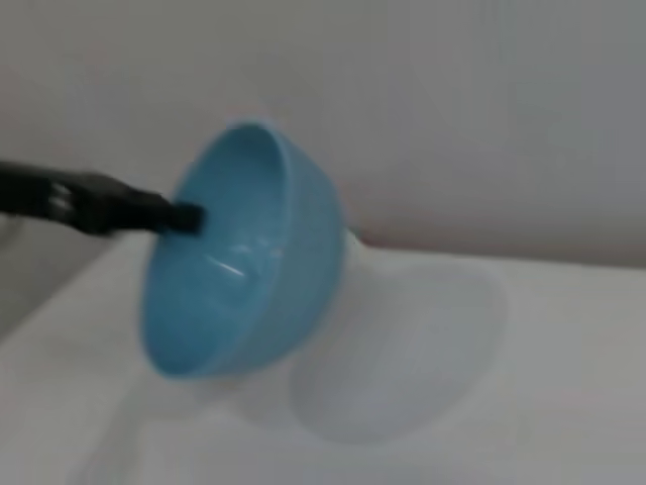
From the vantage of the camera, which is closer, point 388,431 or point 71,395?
point 388,431

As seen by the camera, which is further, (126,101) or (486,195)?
(126,101)

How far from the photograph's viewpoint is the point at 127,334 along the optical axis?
641mm

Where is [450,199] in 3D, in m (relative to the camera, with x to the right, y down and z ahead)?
(0.100, -0.037, 0.504)

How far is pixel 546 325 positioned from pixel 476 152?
13.4cm

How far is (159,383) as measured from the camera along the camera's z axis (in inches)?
21.27

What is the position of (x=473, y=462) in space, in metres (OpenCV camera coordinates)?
(0.080, 0.121, 0.341)

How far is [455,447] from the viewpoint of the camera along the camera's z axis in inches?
13.90

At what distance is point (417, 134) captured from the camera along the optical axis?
46.7 centimetres

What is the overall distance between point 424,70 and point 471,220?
5.77 inches

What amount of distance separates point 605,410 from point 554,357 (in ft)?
0.161

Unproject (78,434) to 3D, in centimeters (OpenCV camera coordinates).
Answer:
(-21.7, 16.5, 53.3)

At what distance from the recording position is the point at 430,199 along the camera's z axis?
1.699ft

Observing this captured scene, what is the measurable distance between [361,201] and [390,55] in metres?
0.176

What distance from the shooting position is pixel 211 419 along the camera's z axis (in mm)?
470

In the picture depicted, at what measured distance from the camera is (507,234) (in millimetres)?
499

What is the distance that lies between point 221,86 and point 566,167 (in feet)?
1.041

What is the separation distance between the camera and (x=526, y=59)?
36.7 cm

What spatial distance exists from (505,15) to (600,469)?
9.81 inches

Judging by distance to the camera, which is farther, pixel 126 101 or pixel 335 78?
pixel 126 101

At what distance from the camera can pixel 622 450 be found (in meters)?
0.310
